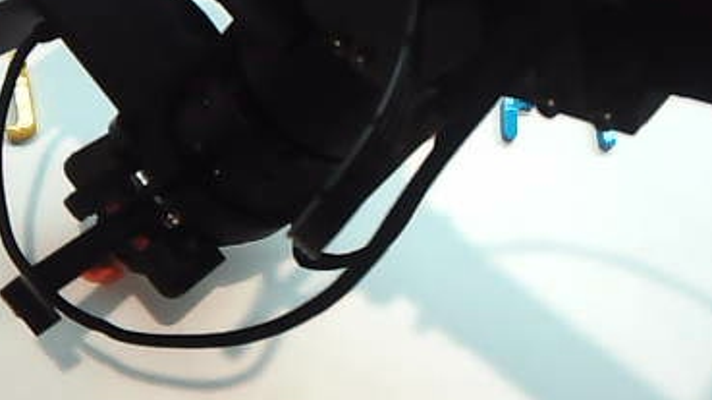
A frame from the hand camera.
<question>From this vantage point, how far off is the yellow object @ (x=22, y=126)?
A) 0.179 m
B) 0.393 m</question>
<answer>B</answer>
